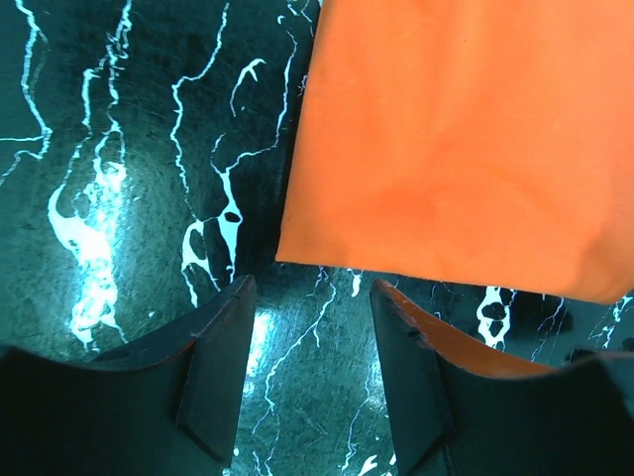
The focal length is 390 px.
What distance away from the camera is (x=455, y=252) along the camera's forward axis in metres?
0.187

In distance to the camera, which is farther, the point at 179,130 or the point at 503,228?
the point at 503,228

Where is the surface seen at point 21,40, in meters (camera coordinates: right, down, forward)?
(-0.114, -0.077, 0.147)

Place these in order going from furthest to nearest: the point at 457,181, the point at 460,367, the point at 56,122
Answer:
the point at 457,181
the point at 56,122
the point at 460,367

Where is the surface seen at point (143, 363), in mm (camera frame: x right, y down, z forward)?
(-31, 22, 68)

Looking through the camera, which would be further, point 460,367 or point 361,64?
point 361,64

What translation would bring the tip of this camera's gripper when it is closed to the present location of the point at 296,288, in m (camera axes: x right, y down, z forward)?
(-0.009, 0.004, 0.042)

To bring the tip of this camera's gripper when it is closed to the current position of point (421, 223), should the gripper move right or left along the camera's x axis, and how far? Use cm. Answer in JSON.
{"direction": "right", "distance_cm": 5.1}

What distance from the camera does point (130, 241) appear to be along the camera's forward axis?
16.8 cm

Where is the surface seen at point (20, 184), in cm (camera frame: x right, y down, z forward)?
(-12.0, -2.3, 15.4)

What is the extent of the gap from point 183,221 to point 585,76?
0.647ft

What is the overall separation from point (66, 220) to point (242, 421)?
125 mm

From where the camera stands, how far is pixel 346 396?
208 mm

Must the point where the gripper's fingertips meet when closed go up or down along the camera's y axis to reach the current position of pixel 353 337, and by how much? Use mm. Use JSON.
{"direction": "down", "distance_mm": 31}

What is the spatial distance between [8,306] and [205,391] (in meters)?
0.127

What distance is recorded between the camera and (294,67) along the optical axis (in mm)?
174

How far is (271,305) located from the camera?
0.189 m

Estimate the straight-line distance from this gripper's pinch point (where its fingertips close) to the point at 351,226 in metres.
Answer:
0.043

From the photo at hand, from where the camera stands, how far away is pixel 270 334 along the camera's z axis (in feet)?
0.628

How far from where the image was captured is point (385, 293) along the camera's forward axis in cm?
13.1

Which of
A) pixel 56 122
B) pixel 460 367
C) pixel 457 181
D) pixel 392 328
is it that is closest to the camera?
pixel 460 367

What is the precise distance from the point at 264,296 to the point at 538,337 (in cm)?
17.2

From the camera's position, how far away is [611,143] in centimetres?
18.4

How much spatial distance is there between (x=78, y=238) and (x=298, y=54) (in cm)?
12.5

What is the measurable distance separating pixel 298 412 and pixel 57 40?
0.199 m

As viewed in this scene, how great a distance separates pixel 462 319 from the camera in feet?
0.719

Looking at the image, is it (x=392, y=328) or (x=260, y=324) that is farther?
(x=260, y=324)
